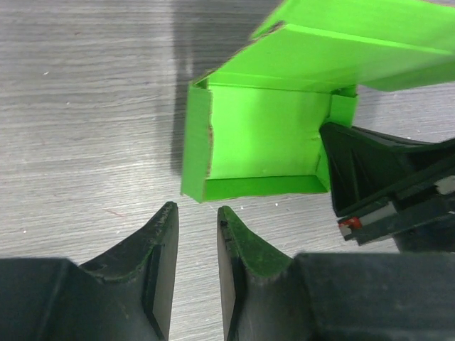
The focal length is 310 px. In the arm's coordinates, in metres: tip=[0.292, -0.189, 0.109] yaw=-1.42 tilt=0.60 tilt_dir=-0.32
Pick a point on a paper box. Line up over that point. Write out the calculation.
Paper box: at (390, 45)
Going straight down, the gripper lands at: (160, 155)
Error right in the image ≈ 0.091 m
Error up in the image ≈ 0.075 m
Image right, in the arm's axes = (cos(yaw), sin(yaw)) = (cos(-1.42), sin(-1.42)) = (0.150, -0.989)
Image up, in the arm's axes = (-sin(yaw), cos(yaw)) = (0.989, 0.150)
Move = error right × image right + error up × image up = 0.091 × (0.150, -0.989) + 0.075 × (0.989, 0.150) = (0.088, -0.079) m
Target = tip + move = (0.292, -0.189) + (0.088, -0.079) = (0.380, -0.268) m
Distance to move = √(0.088² + (-0.079)²) = 0.118 m
Lined up already (within 0.02 m)? 0.118 ≥ 0.02, so no
